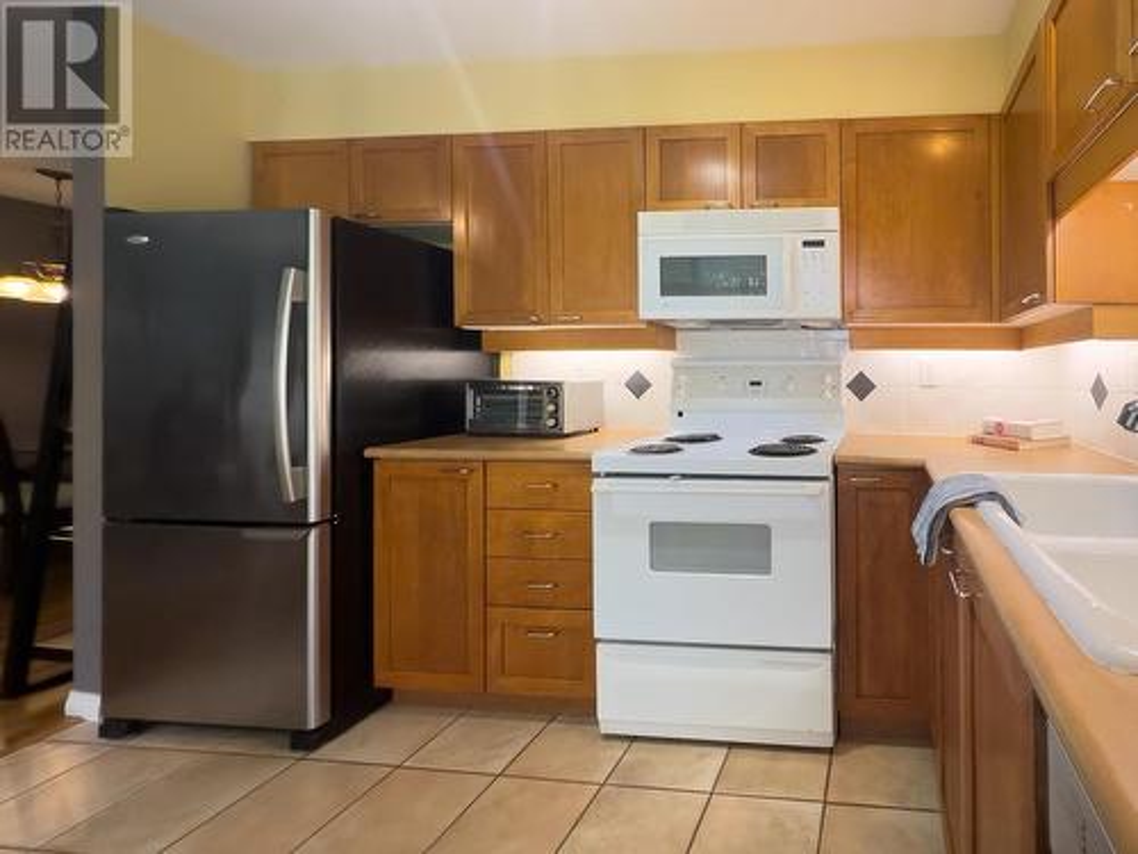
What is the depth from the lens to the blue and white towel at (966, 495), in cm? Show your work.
Edges: (911, 539), (1009, 496)
Actual size parallel to the image plane ≈ 19.5 cm
Size in pixels = √((1009 − 911)² + (539 − 496)²) = 107 px
Focal length ≈ 1020 px
Distance from the camera = focal length × actual size ÷ size in pixels = 1020 × 19.5 ÷ 107 = 185.9 cm
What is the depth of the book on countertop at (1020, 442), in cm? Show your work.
Edges: (971, 442), (1069, 444)
Actual size parallel to the image plane ≈ 29.8 cm
Size in pixels = √((1069 − 971)² + (444 − 442)²) = 98 px
Distance from the camera = focal length × actual size ÷ size in pixels = 1020 × 29.8 ÷ 98 = 310.2 cm
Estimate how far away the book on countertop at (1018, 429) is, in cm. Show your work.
Edges: (980, 428), (1065, 430)
Actual size parallel to the image plane ≈ 25.8 cm
Size in pixels = √((1065 − 980)² + (430 − 428)²) = 85 px
Distance from the camera = focal length × actual size ÷ size in pixels = 1020 × 25.8 ÷ 85 = 309.6 cm
